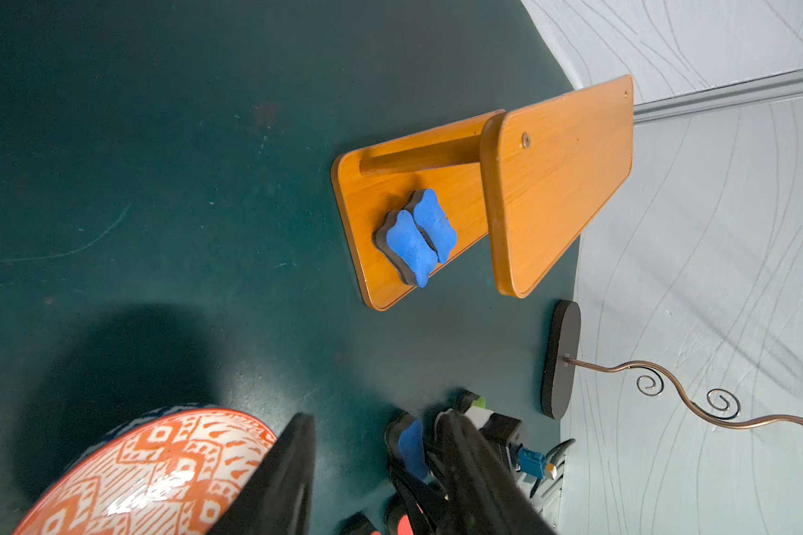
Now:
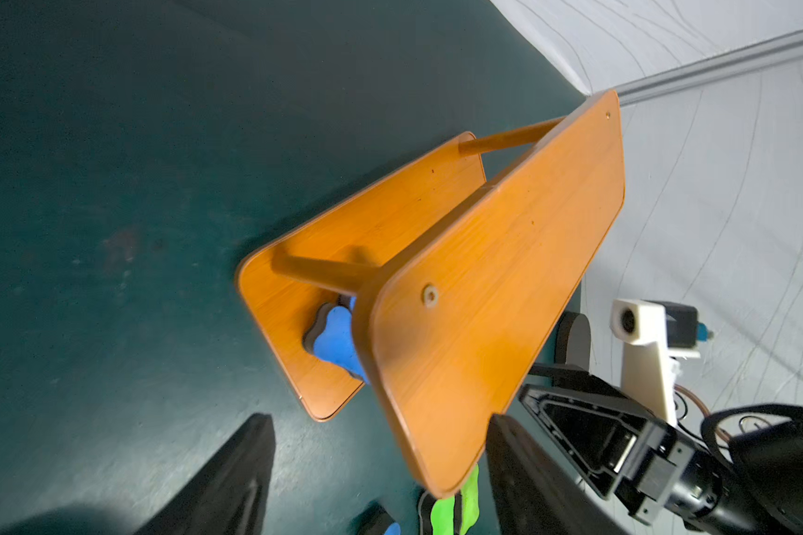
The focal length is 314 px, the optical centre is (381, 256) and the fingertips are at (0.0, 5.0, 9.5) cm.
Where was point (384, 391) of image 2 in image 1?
[500, 183]
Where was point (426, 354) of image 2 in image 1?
[520, 179]
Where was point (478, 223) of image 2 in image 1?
[551, 113]
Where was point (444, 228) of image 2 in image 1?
[533, 105]
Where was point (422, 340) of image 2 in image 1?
[519, 168]
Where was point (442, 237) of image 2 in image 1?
[534, 106]
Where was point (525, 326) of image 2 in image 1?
[565, 214]
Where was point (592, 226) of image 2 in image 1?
[609, 173]
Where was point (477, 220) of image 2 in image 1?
[550, 111]
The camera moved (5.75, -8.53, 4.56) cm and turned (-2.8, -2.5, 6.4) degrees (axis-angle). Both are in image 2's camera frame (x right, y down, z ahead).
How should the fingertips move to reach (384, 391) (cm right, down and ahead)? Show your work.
Match in image 1: (500, 183)
Lens distortion: small
With the camera's turn undone = (500, 183) rotated by (2.8, 2.5, -6.4) degrees = (508, 151)
Shift in y = 151 - 391 = -240 px
Pixels from centre = 151 - 256 = -105 px
Depth = (focal length * move down - pixels from centre * move ahead) / shift = (314 * (-8.53) - (-105) * 4.56) / (-240) = (-2678.42 - (-478.8)) / (-240) = -2199.62 / (-240) = 9.2 cm
Right of the camera ~ 0.1 cm
Down from the camera ~ 3.7 cm
Offset = (right, down, depth) - fingertips = (0.1, 3.7, 9.2) - (0.0, 5.0, 9.5) = (0.1, -1.3, -0.3) cm
Between the fingers? maybe
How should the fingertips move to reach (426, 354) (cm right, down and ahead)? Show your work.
Match in image 1: (520, 179)
Lens distortion: small
With the camera's turn undone = (520, 179) rotated by (2.8, 2.5, -6.4) degrees = (528, 144)
Shift in y = 144 - 354 = -210 px
Pixels from centre = 144 - 256 = -112 px
Depth = (focal length * move down - pixels from centre * move ahead) / shift = (314 * (-8.53) - (-112) * 4.56) / (-210) = (-2678.42 - (-510.72)) / (-210) = -2167.7 / (-210) = 10.3 cm
Right of the camera ~ 1.5 cm
Down from the camera ~ 3.0 cm
Offset = (right, down, depth) - fingertips = (1.5, 3.0, 10.3) - (0.0, 5.0, 9.5) = (1.5, -2.0, 0.8) cm
Between the fingers? no
